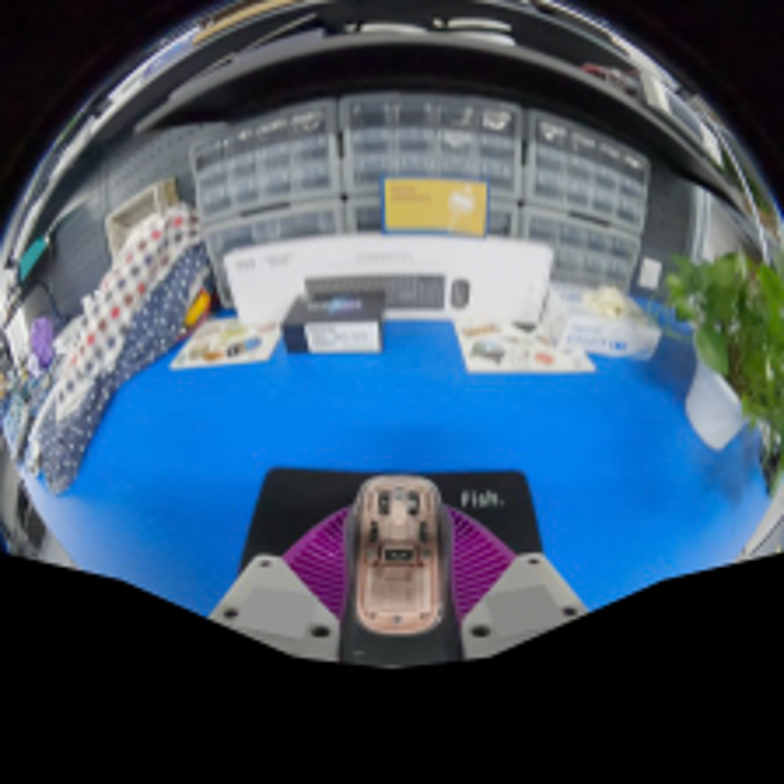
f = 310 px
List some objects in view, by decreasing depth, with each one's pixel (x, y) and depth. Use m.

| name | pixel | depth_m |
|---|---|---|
| sticker sheet | [218, 341] | 0.489 |
| white keyboard box | [425, 278] | 0.449 |
| sticker sheet | [491, 348] | 0.435 |
| black box | [351, 323] | 0.406 |
| white tissue pack | [603, 323] | 0.388 |
| yellow box | [411, 204] | 0.372 |
| black mouse pad | [288, 502] | 0.263 |

